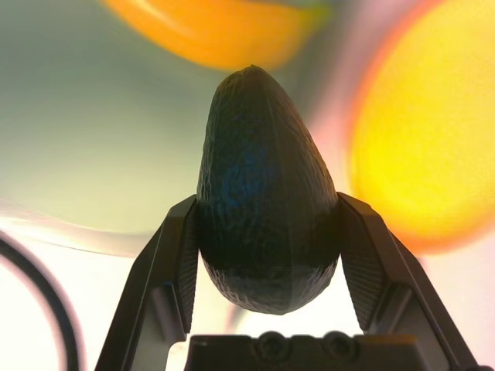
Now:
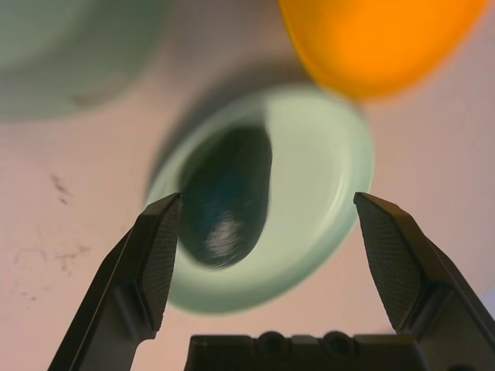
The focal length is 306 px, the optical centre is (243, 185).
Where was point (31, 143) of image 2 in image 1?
hidden
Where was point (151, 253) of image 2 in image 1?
on the gripper
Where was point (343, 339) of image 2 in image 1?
on the gripper
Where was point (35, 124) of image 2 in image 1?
hidden
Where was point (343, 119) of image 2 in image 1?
hidden
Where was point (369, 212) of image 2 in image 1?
on the gripper
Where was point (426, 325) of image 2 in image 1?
on the gripper
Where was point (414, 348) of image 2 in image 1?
on the gripper
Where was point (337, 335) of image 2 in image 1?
on the gripper
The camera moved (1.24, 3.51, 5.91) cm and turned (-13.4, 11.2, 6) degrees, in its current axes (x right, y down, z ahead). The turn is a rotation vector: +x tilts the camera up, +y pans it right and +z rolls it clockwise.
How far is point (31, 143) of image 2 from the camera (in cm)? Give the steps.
In image 1: hidden, so can't triangulate
Depth: about 16.2 cm
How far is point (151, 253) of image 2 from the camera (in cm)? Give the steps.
In image 1: it moves with the camera, so can't triangulate
Depth: about 9.1 cm
